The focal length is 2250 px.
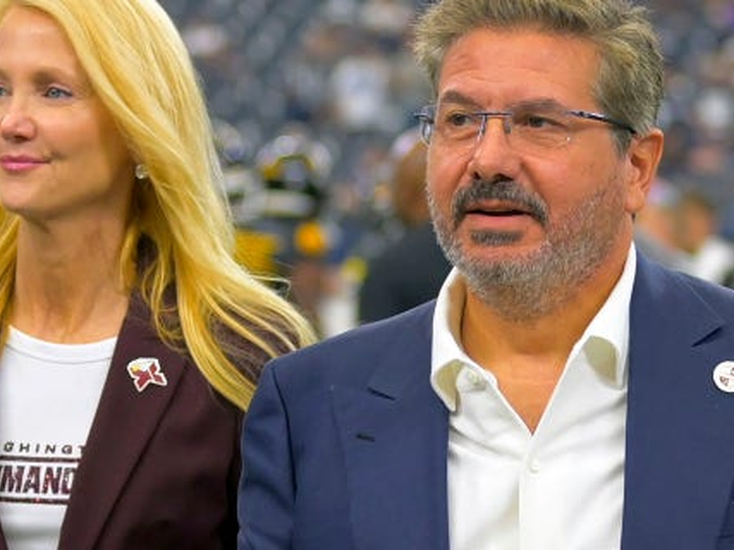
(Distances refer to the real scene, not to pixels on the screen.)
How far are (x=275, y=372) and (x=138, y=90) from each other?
937 mm

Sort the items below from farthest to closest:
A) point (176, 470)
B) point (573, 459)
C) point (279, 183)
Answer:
point (279, 183)
point (176, 470)
point (573, 459)

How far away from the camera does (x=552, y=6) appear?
132 inches

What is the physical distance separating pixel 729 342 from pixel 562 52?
1.64 ft

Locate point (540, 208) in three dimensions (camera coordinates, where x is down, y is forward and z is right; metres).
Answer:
(-0.10, 3.32, 0.26)

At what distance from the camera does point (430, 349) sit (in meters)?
3.46

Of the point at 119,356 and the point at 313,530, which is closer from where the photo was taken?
the point at 313,530

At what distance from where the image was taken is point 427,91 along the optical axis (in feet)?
12.3

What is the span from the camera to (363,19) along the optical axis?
2738cm

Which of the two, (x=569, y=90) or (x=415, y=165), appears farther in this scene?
(x=415, y=165)

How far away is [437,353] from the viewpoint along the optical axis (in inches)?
135

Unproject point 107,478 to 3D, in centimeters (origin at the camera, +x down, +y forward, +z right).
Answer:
(37, 411, -48)

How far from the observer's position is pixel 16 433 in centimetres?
425

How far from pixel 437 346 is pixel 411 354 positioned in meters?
0.06

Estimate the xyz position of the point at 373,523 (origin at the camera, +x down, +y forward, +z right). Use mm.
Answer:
(365, 3301, 10)

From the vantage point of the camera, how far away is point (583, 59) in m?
3.36

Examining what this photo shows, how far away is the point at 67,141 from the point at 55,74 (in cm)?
13

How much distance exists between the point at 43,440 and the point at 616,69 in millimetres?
1434

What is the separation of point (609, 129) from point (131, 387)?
1229 mm

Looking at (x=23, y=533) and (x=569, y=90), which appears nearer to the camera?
(x=569, y=90)

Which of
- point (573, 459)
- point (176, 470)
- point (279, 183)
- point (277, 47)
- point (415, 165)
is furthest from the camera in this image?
point (277, 47)

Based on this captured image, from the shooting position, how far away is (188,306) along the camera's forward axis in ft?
14.3

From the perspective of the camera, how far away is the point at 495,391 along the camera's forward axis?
334 cm
